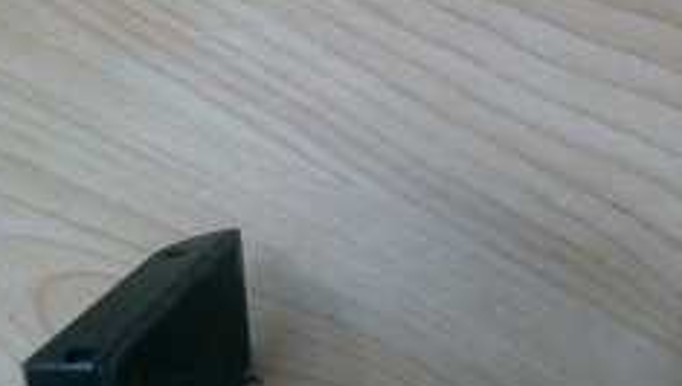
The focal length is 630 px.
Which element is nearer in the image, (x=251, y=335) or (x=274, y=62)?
(x=251, y=335)

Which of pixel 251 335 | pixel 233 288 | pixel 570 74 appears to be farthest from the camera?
pixel 570 74

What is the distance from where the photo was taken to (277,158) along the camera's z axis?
128 millimetres

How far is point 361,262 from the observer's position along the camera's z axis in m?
0.11

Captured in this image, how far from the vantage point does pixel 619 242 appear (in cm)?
10.8

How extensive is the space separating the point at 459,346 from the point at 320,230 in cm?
3.4

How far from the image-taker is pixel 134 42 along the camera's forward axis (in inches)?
5.92

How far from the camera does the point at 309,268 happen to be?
114 millimetres

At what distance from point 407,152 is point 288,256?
0.03 m

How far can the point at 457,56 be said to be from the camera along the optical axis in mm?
136

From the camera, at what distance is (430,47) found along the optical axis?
0.454 feet

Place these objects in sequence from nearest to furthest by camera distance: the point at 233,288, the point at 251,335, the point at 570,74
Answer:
the point at 233,288
the point at 251,335
the point at 570,74

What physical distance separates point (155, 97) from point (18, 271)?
4.3 cm

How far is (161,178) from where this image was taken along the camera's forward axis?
0.13 metres

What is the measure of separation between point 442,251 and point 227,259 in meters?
0.04

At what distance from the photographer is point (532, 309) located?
10.4 centimetres

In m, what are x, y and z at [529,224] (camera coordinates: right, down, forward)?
(0.035, 0.006, 0.112)

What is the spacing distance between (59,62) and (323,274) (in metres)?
0.08

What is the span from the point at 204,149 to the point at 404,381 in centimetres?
6.2

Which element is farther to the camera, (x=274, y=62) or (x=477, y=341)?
(x=274, y=62)

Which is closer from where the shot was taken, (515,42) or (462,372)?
(462,372)

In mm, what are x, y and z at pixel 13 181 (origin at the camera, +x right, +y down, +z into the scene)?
(-63, -2, 133)

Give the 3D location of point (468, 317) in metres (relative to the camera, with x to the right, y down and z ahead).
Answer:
(0.022, 0.021, 0.105)
